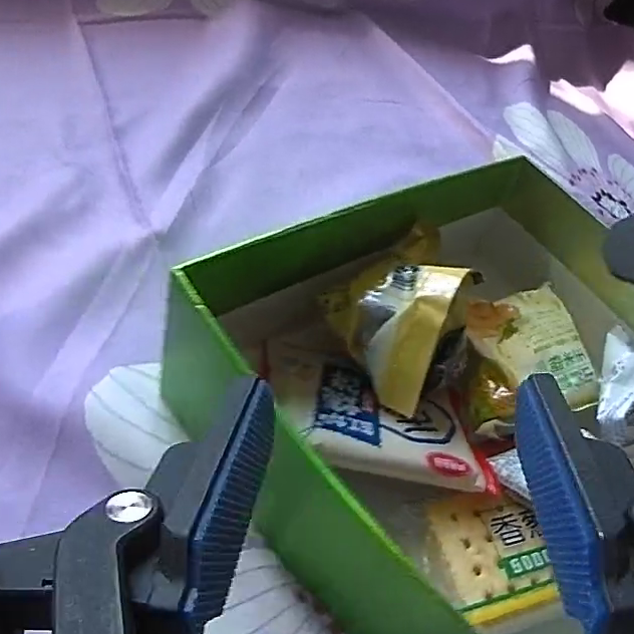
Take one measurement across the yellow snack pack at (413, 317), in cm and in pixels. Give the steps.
Real size ≈ 5.7 cm
Opposite edges: (373, 263), (457, 377)
Size in the image = √((457 - 373)² + (377 - 263)²) = 142 px
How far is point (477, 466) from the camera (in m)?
0.214
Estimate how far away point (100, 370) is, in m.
0.212
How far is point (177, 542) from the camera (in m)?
0.069
